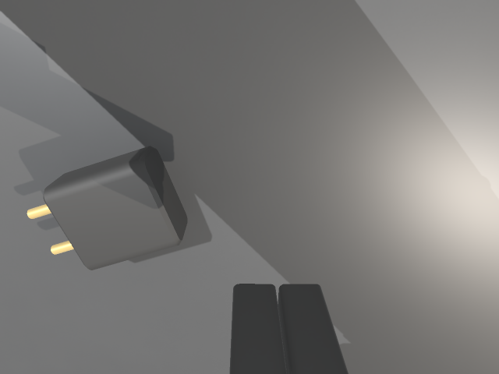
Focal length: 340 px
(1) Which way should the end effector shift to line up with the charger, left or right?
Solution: left
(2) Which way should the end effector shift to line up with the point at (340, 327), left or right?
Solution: right
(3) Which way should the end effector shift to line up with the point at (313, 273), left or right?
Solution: right
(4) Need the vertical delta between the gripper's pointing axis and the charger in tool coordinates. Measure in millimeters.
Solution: up 12
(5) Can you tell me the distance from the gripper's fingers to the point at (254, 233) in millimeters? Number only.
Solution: 63
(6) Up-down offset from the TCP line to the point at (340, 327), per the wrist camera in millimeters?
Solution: down 75
